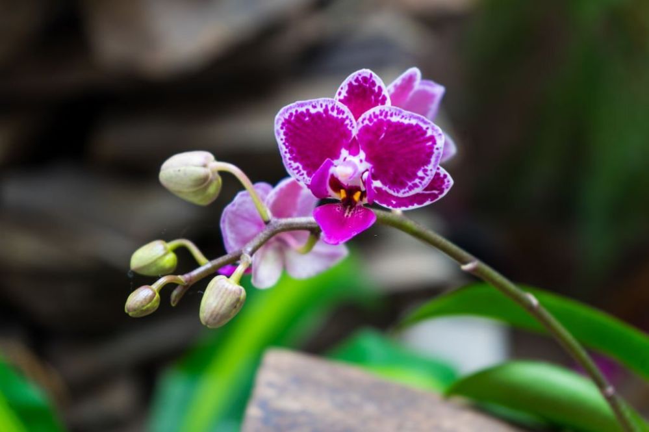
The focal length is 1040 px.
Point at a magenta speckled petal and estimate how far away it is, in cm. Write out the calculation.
Pixel: (399, 149)
Opposite edges: (374, 108), (424, 186)
Span in the image = √((424 − 374)² + (186 − 108)²) = 93 px
Physical span ≈ 3.3 cm
Depth = focal length × physical span / span in the image = 1040 × 3.3 / 93 = 36.9 cm
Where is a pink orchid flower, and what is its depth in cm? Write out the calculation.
Pixel: (364, 150)
Opposite edges: (289, 173), (437, 127)
Span in the image = √((437 − 289)² + (173 − 127)²) = 155 px
Physical span ≈ 5.6 cm
Depth = focal length × physical span / span in the image = 1040 × 5.6 / 155 = 37.6 cm
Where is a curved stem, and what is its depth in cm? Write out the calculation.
Pixel: (522, 301)
Opposite edges: (374, 212), (635, 426)
Span in the image = √((635 − 374)² + (426 − 212)²) = 338 px
Physical span ≈ 12.9 cm
Depth = focal length × physical span / span in the image = 1040 × 12.9 / 338 = 39.7 cm
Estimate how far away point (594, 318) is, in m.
0.453
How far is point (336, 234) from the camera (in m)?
0.368
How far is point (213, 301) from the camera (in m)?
0.358
